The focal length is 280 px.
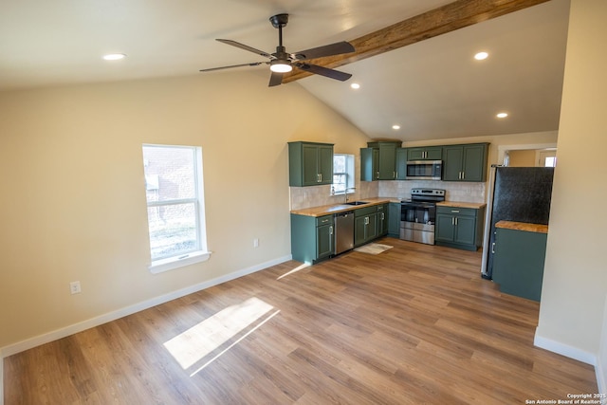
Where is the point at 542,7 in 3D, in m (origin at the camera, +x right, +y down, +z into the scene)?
(2.25, -1.84, 2.65)

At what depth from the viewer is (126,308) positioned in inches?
126

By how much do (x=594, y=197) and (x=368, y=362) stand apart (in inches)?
87.9

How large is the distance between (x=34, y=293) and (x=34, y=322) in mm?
285

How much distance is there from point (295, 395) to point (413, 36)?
3466mm

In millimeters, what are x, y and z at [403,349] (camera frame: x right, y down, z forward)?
(912, 1340, 2568)

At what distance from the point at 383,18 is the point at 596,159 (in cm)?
215

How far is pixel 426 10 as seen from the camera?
9.02 feet

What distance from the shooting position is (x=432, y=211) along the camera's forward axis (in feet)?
19.3

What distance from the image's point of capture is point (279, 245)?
16.0ft

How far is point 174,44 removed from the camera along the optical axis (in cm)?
216

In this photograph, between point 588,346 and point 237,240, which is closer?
point 588,346

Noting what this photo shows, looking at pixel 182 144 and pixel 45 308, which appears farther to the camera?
pixel 182 144

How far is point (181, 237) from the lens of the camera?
3.77 m

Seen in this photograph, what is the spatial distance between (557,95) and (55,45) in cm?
551

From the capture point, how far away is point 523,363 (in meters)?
2.36

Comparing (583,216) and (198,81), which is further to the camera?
(198,81)

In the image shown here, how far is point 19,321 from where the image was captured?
2568 mm

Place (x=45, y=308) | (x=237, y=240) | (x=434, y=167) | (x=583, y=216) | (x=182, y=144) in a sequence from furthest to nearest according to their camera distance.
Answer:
(x=434, y=167)
(x=237, y=240)
(x=182, y=144)
(x=45, y=308)
(x=583, y=216)

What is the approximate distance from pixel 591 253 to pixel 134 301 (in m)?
4.45

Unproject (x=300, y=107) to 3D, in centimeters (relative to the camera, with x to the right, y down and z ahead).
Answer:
(-6, -170, 504)

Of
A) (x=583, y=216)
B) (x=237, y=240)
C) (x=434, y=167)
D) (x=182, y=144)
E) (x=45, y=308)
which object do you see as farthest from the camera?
(x=434, y=167)

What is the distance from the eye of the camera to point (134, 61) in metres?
2.35
